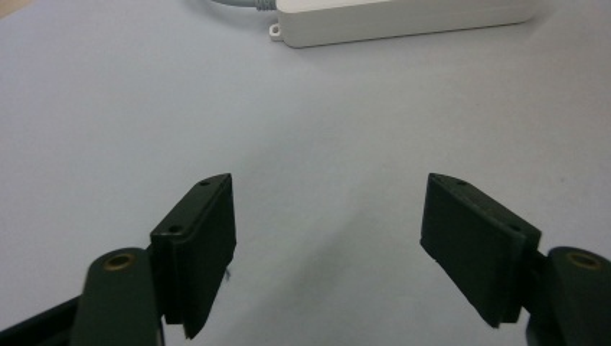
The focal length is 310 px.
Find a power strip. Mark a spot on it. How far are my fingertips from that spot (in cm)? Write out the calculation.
Where the fingertips would meet: pixel (332, 193), depth ≈ 11.4 cm
Power strip: pixel (317, 22), depth ≈ 19.8 cm
Forward = object depth − fingertip depth = 19.8 − 11.4 = 8.4 cm
Right of the fingertips ≈ -0.2 cm
Down from the fingertips ≈ -10.3 cm
Distance = √(forward² + right² + down²) = √(8.4² + (-0.2)² + (-10.3)²) = 13.3 cm
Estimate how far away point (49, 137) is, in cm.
20.8
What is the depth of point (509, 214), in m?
0.073
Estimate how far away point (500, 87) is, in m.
0.185
